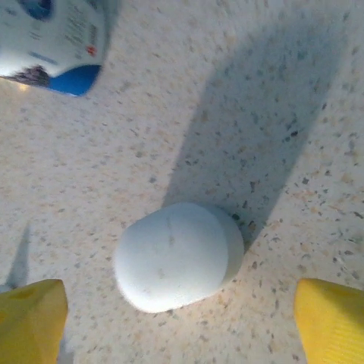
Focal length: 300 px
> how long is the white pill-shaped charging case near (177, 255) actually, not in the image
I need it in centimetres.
5.9 centimetres
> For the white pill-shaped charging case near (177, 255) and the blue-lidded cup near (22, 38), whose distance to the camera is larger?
The blue-lidded cup
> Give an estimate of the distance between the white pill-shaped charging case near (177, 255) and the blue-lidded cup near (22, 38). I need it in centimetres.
12.6 centimetres
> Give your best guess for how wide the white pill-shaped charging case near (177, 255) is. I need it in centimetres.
4.0 centimetres
